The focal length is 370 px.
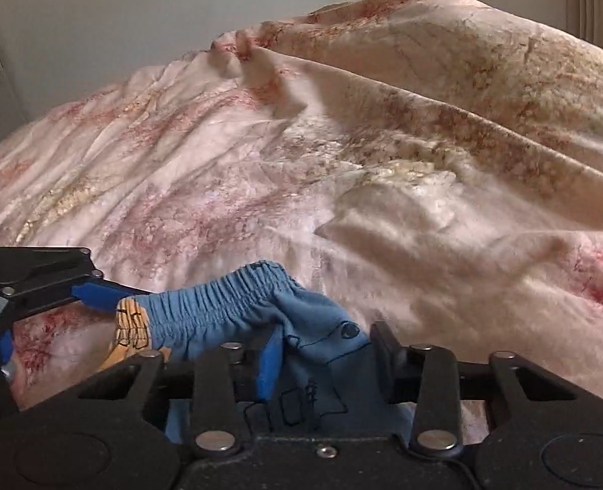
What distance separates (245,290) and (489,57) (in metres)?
0.258

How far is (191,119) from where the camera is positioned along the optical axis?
1.373 feet

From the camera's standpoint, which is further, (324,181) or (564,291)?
(324,181)

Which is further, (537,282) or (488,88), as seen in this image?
(488,88)

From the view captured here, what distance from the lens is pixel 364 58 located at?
0.373m

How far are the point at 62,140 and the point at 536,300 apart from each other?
0.726 metres

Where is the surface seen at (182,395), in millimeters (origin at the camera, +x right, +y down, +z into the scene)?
(-29, 36, 83)

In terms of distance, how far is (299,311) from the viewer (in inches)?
5.40

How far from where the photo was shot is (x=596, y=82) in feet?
0.605

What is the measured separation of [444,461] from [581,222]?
6.34 inches

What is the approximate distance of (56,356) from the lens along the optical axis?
0.205m

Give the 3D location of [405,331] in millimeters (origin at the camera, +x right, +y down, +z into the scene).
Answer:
(44, 38, 156)

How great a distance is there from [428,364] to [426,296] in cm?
8.6

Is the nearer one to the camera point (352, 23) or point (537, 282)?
point (537, 282)

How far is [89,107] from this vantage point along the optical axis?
2.270 ft

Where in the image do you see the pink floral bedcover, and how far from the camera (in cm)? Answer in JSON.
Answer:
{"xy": [424, 174], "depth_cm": 22.7}

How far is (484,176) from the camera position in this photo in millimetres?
207

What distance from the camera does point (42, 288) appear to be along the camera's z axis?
0.593 feet
